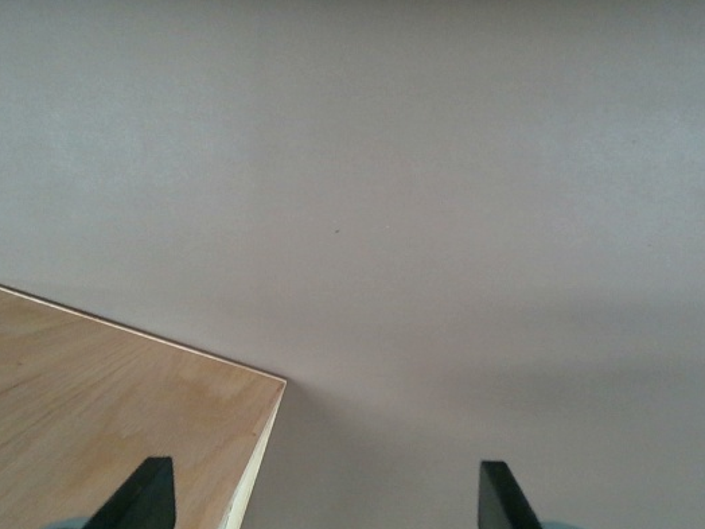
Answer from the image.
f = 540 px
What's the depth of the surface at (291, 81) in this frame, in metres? About 0.535 m.
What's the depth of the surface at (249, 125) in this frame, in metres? About 0.546 m.
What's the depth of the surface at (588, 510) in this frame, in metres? About 0.608 m.
